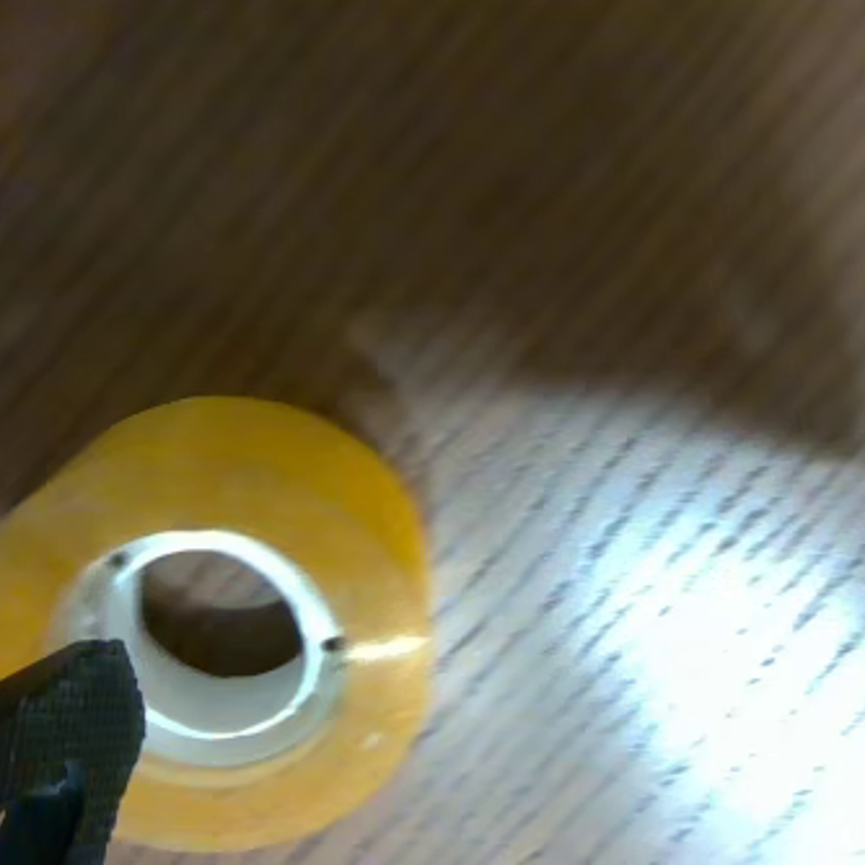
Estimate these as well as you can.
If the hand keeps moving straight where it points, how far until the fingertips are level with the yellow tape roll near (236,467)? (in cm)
1.0 centimeters

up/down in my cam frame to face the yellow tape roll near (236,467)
Up

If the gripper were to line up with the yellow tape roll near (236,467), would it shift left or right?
Left

